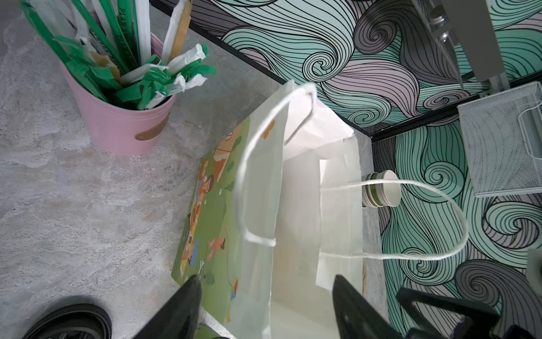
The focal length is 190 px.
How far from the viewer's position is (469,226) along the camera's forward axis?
0.603m

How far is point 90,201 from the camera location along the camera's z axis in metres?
0.281

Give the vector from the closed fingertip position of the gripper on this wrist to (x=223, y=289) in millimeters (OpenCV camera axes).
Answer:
(-37, 43, 72)

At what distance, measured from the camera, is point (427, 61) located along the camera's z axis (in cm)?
53.1

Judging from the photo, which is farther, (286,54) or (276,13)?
(286,54)

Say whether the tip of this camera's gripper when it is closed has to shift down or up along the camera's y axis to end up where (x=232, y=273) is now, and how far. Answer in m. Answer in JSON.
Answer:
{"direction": "down", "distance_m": 0.028}

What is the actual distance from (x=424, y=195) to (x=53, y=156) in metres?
1.001

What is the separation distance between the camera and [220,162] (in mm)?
273

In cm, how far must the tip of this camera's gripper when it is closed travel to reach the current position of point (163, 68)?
18.0

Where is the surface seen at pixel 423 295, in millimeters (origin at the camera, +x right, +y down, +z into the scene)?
(168, 122, 203)

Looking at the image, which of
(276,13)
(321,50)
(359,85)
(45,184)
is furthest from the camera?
(359,85)

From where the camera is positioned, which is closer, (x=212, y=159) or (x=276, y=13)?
(x=212, y=159)

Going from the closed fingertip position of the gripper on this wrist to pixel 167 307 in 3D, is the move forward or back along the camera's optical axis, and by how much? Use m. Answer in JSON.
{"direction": "back", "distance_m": 0.024}

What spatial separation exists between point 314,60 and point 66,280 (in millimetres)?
665

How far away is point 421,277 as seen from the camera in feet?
2.211

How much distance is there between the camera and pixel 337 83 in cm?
62.4

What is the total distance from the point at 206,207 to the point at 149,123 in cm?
12.3

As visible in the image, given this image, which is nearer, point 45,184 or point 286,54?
point 45,184

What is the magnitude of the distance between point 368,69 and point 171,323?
0.697 metres

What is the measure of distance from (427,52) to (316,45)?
0.296m

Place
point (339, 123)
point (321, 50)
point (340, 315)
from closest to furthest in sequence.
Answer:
point (340, 315) < point (339, 123) < point (321, 50)

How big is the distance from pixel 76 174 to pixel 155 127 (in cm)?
14.4

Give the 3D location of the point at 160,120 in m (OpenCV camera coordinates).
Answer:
(-0.139, -0.066, 0.247)

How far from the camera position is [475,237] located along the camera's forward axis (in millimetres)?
589

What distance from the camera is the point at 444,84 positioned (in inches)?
23.60

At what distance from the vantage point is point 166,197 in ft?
1.113

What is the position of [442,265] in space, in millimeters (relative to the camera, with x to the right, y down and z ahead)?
(592, 285, 636)
